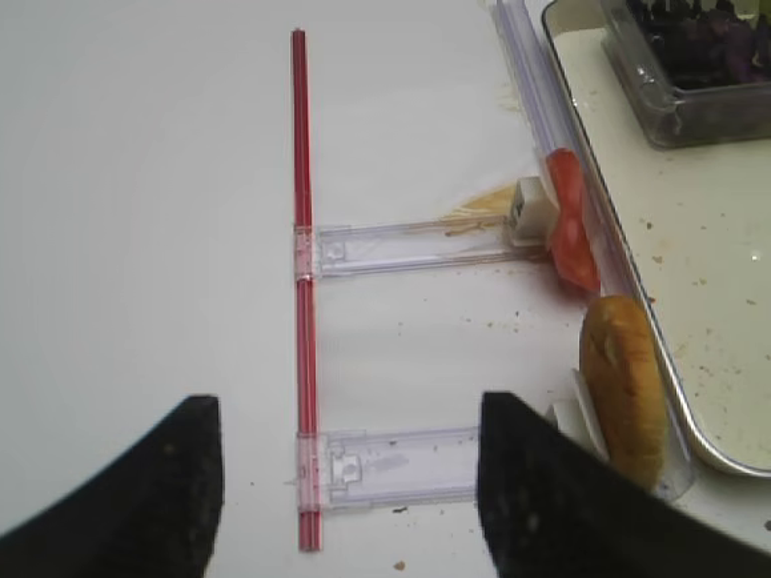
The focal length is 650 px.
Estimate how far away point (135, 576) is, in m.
0.076
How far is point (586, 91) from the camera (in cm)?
46.8
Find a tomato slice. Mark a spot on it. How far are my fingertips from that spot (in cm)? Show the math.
Where the fingertips would meet: at (351, 439), depth ≈ 12.1 cm
Tomato slice: at (567, 240), depth ≈ 35.0 cm
Forward = object depth - fingertip depth = 35.0 - 12.1 = 22.9 cm
Right of the fingertips ≈ 11.8 cm
Down from the fingertips ≈ -5.4 cm
Distance = sqrt(forward^2 + right^2 + down^2) = sqrt(22.9^2 + 11.8^2 + (-5.4)^2) = 26.3 cm
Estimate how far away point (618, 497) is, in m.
0.080
